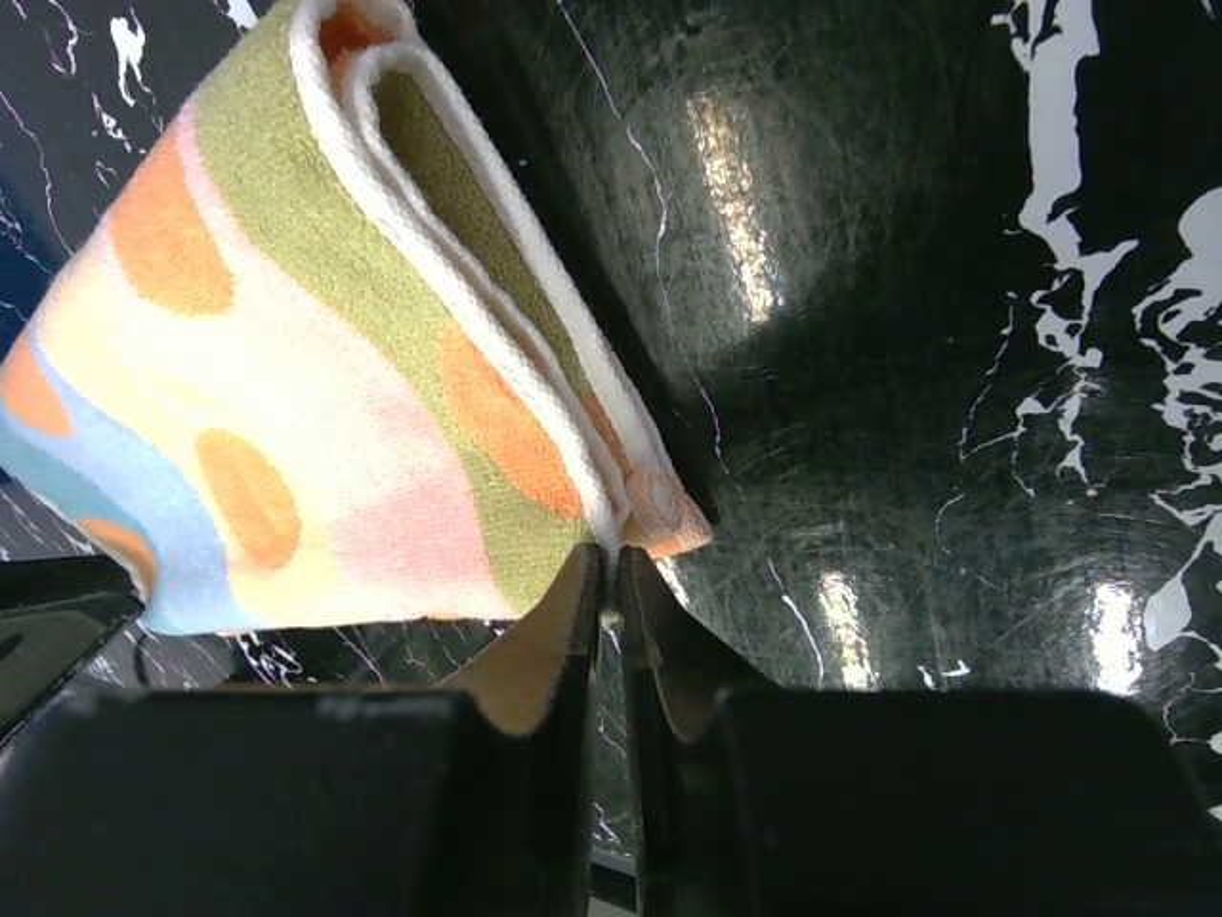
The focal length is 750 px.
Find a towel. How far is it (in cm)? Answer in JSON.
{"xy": [319, 386], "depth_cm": 16.8}
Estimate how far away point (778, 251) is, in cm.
12.3
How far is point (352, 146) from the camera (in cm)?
11.4
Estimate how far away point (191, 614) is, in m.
0.27
